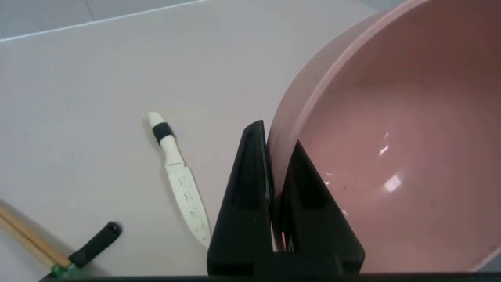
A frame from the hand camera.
<question>Is the white knife's width under 6cm? Return a boolean.</question>
<answer>True</answer>
<question>Which is farther out, the bowl or the white knife?</question>
<answer>white knife</answer>
<question>What's the distance between the bowl and the white knife in cm? Number only.</question>
<answer>22.4</answer>
